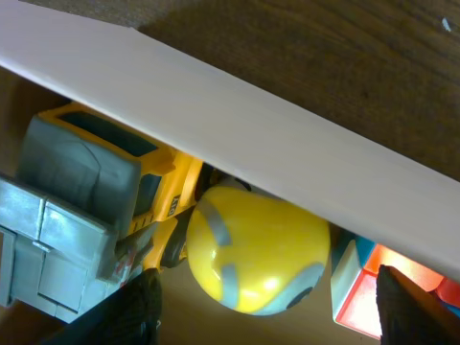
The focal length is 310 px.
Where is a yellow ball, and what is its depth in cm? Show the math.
Position in the image: (258, 241)
Edges: (187, 237), (322, 271)
Size in pixels = sqrt((322 - 187)^2 + (271 - 237)^2) = 139 px
Real size ≈ 5.0 cm
Distance = focal length * real size / size in pixels = 310 * 5.0 / 139 = 11.2 cm
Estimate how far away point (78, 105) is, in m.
0.104
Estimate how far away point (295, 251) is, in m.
0.105
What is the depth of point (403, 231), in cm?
4.9
